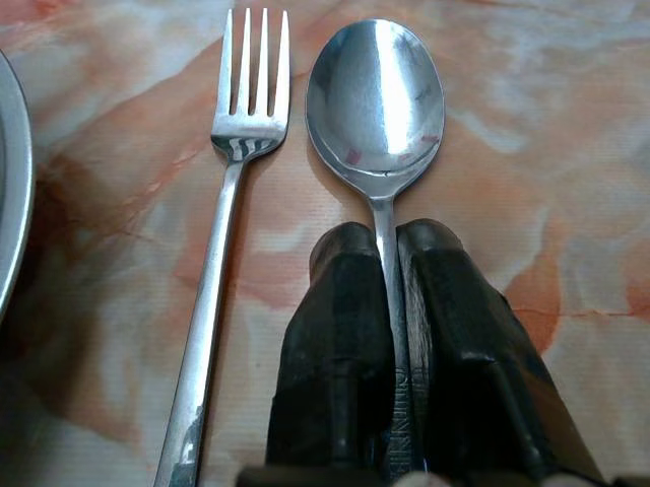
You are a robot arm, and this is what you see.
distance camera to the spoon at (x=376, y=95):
0.12m
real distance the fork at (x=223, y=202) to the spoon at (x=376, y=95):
0.05m
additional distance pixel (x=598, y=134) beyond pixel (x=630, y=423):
0.04m
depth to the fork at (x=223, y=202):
0.11m
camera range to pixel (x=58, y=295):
0.10m
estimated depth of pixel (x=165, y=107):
0.13m
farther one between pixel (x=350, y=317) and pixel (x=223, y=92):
Pixel (x=223, y=92)
